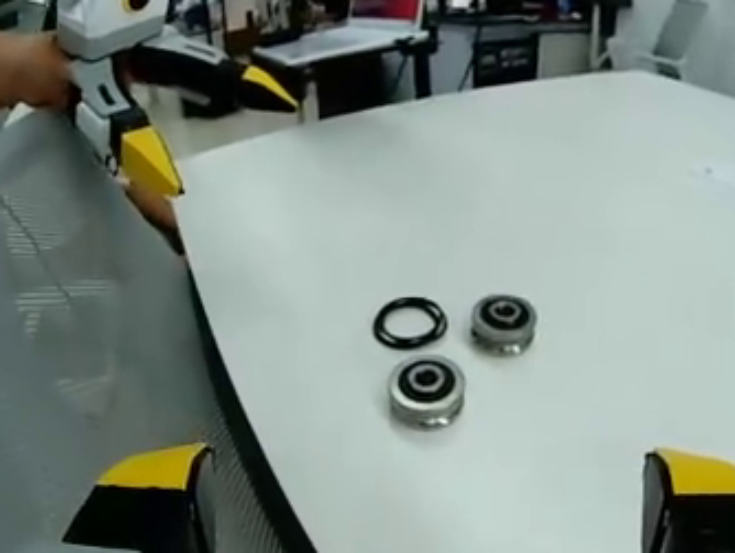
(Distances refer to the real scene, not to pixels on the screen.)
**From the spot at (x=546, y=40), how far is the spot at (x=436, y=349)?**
It's about 2401 millimetres.

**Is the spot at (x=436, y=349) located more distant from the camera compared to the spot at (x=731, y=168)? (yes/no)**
No.

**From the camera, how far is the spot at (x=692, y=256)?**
Its depth is about 343 millimetres.

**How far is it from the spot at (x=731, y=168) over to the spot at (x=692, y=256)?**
approx 290 millimetres

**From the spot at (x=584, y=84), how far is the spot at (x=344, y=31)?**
approx 545 millimetres

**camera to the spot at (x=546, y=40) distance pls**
I'd say 2111 millimetres.

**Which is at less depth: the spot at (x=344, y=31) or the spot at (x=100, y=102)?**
That would be the spot at (x=100, y=102).

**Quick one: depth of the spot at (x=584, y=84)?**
The camera is 869 millimetres from the spot at (x=584, y=84).

